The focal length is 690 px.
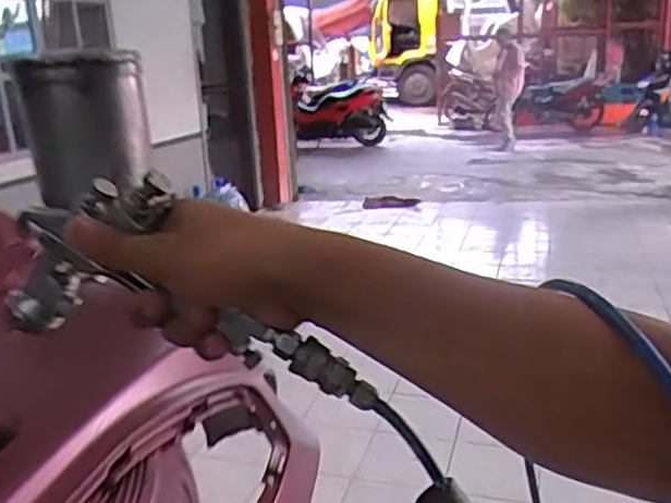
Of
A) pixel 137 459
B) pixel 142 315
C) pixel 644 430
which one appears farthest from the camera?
pixel 137 459

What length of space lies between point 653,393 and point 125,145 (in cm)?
34.2

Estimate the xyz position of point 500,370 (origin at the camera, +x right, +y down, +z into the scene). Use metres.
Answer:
(0.088, 0.064, 0.368)

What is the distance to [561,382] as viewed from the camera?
36.1 centimetres

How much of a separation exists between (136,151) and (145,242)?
100 millimetres

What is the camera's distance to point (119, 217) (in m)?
0.39

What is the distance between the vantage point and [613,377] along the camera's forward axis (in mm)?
355

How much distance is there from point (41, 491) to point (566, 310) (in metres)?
0.43

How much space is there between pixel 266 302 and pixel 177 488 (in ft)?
1.15

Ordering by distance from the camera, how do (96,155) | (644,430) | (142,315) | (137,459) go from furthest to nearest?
(137,459), (96,155), (142,315), (644,430)

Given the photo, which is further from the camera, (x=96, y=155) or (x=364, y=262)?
(x=96, y=155)

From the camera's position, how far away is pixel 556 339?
0.37m

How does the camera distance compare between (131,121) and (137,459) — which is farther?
(137,459)

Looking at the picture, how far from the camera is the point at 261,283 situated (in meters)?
0.38

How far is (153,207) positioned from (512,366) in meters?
0.22

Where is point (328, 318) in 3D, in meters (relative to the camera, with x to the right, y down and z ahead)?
(-0.004, 0.037, 0.383)

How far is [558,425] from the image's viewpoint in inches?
14.41

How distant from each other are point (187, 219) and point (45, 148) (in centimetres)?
12.6

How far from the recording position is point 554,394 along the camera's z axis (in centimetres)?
36.3

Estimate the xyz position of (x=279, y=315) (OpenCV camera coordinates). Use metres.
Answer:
(-0.031, 0.035, 0.384)

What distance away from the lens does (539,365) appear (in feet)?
1.20

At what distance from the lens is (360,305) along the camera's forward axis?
1.223 ft

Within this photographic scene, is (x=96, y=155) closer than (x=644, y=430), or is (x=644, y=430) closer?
(x=644, y=430)
